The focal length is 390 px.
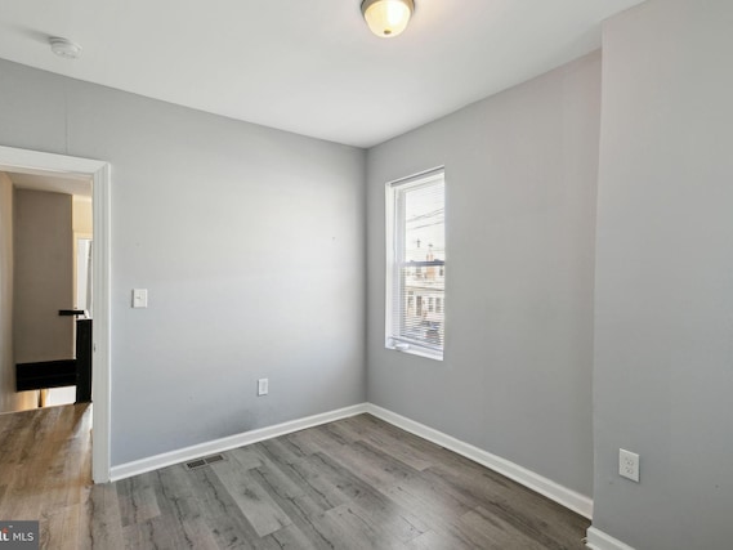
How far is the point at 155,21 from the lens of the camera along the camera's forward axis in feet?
6.02

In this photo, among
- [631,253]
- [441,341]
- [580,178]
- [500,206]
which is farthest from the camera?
[441,341]

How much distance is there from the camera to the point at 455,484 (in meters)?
2.46

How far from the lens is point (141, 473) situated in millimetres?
2583

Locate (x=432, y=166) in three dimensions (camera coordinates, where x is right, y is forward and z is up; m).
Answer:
(0.52, 3.10, 0.86)

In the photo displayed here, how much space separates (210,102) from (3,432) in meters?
3.16

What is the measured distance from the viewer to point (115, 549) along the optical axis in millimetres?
1866

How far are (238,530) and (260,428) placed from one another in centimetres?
112

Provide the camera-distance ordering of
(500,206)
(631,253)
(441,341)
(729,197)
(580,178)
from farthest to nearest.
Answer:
(441,341), (500,206), (580,178), (631,253), (729,197)

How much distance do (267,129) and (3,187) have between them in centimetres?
353

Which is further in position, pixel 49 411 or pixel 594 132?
pixel 49 411

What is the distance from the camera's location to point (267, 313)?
3.19 meters

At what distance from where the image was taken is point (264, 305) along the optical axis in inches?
125

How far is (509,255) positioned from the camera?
2551mm

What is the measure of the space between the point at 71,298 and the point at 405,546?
576cm

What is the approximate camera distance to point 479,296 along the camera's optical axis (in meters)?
2.74

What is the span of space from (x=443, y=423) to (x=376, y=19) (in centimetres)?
267

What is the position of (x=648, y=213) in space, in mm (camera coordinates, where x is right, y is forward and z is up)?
(1243, 1739, 273)

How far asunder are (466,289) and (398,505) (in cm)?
146

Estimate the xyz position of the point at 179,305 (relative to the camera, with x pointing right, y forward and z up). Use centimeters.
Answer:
(-133, 277, -22)

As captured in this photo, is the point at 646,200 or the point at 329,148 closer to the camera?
the point at 646,200

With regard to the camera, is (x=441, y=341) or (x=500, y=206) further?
(x=441, y=341)

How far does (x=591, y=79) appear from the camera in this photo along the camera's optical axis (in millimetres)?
2117
